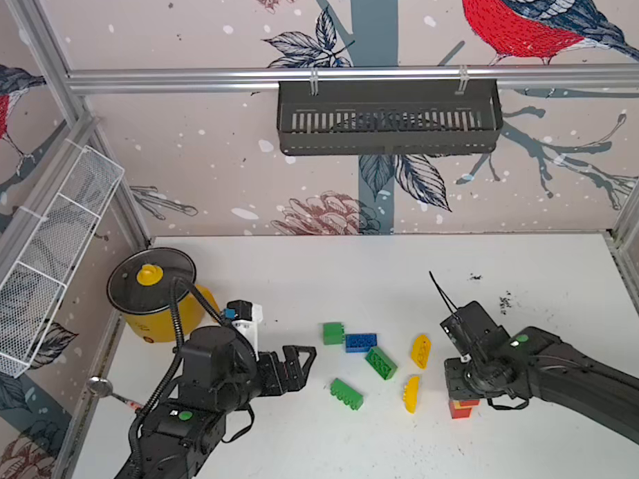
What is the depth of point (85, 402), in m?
1.014
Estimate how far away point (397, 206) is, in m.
1.219
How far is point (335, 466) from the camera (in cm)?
88.2
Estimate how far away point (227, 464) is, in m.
0.910
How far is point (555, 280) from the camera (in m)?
1.158
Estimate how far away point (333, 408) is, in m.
0.951
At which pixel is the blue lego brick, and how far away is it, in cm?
(355, 343), 101.5 cm
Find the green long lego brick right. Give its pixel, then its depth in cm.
(382, 364), 97.9 cm
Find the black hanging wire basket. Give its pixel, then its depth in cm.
(461, 115), 95.4 cm
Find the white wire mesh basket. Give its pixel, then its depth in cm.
(90, 184), 108.1 cm
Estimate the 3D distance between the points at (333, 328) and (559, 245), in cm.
60.6
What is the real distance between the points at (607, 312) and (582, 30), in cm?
56.9
